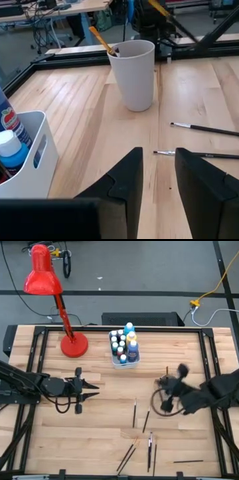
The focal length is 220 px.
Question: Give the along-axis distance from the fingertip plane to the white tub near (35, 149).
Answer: ~5.9 inches

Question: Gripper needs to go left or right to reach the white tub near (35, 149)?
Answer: left

